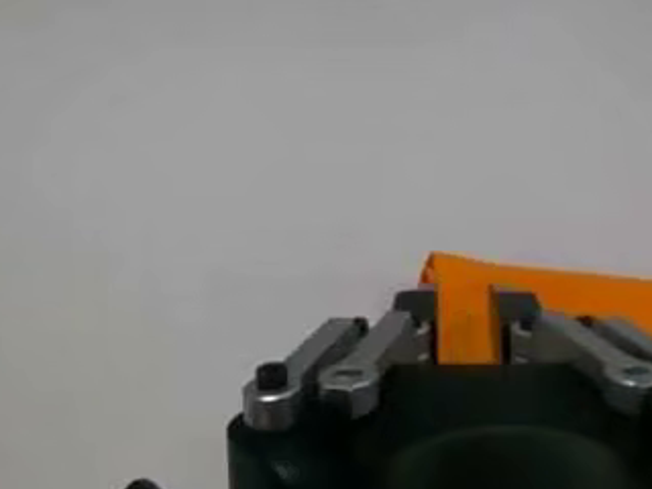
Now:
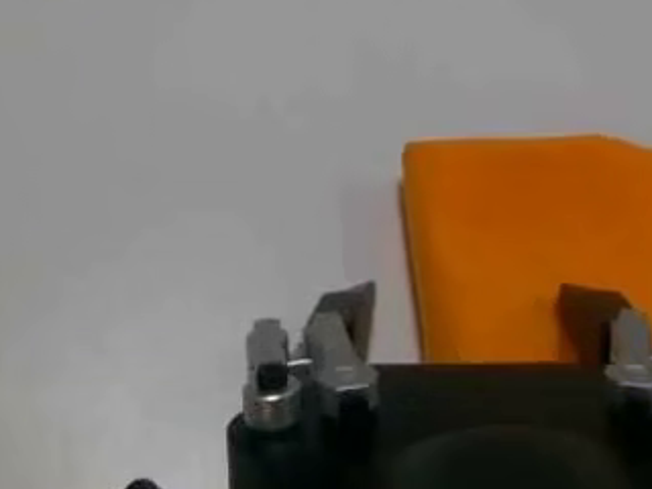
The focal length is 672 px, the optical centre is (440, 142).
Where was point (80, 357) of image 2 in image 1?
out of view
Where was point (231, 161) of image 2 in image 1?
[108, 248]
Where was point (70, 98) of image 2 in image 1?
out of view
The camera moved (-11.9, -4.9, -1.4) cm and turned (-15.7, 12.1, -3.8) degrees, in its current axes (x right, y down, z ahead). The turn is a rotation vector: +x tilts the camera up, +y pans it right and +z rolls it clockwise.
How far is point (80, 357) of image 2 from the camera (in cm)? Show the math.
Same point in image 1: out of view, so can't triangulate
Depth ≈ 20.6 cm
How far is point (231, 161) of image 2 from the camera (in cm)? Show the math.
Same point in image 1: (108, 248)
Lens distortion: small
With the camera's turn undone = (108, 248) rotated by (15.7, -12.1, 3.8) degrees = (-93, 33)
Shift in x = -93 - 231 = -324 px
Pixels from centre = -93 - 440 = -533 px
Depth = (focal length × move right - pixels from centre × move ahead) / shift = (672 × (-11.9) - (-533) × (-1.4)) / (-324) = (-7996.8 - 746.2) / (-324) = -8743 / (-324) = 27.0 cm
